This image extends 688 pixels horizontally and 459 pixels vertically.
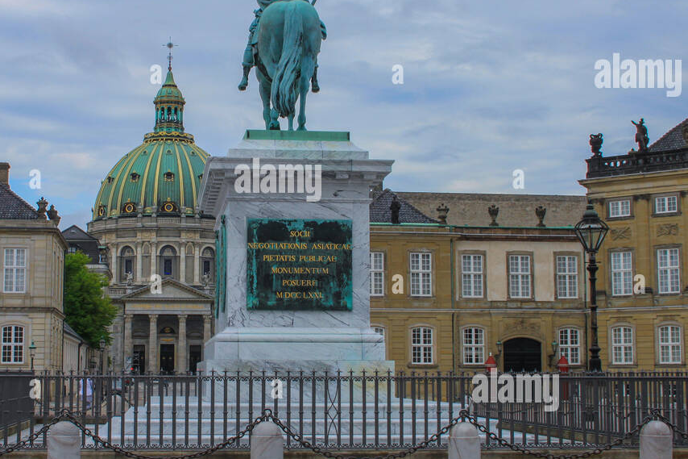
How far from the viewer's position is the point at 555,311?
65.2 metres

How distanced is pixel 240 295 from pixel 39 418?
24.4 ft

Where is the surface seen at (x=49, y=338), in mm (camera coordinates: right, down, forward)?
(-16779, 6208, 62936)

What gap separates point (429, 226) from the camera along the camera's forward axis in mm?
63460

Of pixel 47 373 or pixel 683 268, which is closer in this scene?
pixel 47 373

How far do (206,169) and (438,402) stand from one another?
238 inches

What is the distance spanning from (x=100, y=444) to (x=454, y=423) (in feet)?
17.6

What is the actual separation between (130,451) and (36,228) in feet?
159

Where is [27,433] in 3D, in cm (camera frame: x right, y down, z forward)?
(-643, 415, 2247)

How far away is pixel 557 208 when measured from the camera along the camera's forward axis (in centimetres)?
7812

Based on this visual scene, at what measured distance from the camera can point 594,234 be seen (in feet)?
83.2

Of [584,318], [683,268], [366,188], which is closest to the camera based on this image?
[366,188]

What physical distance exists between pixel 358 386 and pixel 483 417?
402cm

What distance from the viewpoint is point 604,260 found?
58318 mm

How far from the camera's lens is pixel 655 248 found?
186 ft

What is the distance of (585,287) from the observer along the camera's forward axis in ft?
215

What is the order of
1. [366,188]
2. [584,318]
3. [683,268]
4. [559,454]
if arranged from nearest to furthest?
[559,454] < [366,188] < [683,268] < [584,318]

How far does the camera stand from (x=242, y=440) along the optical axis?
55.4 feet

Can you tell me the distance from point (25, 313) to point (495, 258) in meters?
26.9

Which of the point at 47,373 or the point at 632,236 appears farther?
the point at 632,236

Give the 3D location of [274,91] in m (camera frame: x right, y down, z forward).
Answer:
(-1.32, -2.60, 21.06)

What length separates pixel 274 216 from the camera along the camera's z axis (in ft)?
63.8

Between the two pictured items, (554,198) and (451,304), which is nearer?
(451,304)
